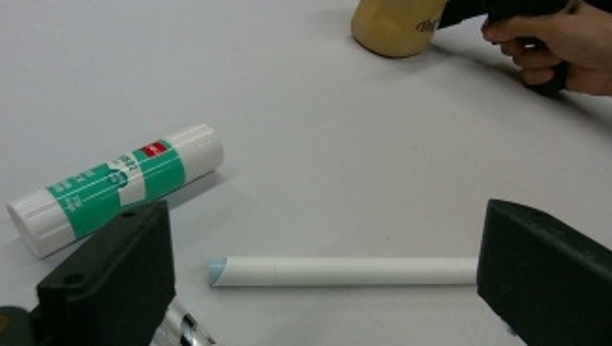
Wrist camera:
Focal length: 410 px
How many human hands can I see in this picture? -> There is one human hand, in the top right corner.
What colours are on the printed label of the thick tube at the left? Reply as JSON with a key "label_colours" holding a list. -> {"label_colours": ["green", "white", "red"]}
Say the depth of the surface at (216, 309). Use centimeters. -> I'd estimate 16.3 cm.
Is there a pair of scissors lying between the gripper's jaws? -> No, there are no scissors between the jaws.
